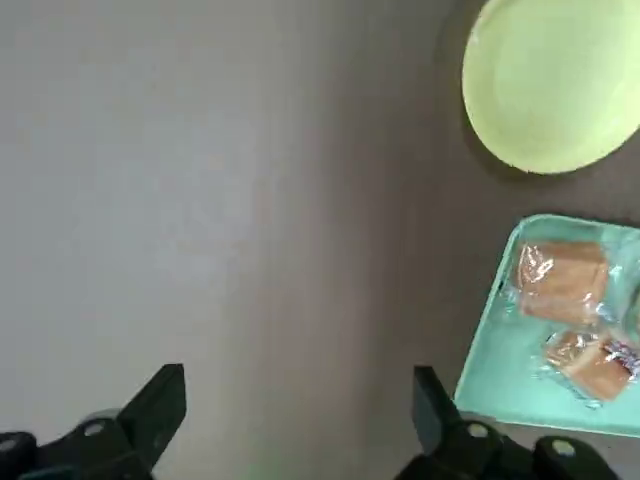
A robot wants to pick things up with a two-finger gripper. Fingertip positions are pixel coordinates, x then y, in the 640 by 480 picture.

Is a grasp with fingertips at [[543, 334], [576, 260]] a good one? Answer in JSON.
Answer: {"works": false, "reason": "finger_hits_object"}

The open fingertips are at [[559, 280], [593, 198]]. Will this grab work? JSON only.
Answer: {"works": false, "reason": "finger_hits_object"}

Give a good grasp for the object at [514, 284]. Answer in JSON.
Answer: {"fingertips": [[516, 312], [546, 236]]}

